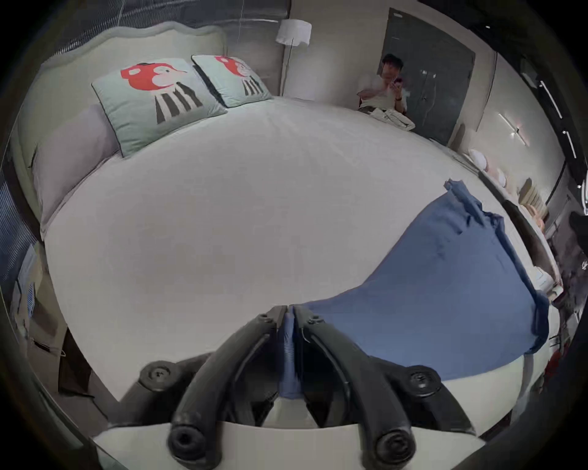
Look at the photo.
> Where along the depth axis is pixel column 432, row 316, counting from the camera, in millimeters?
120 mm
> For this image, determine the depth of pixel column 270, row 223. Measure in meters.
0.183 m
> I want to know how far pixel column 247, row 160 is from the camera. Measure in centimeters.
26.9 cm
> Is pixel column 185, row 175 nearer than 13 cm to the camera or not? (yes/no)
no
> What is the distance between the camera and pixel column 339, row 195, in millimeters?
227 mm
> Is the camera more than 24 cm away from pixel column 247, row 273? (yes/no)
no
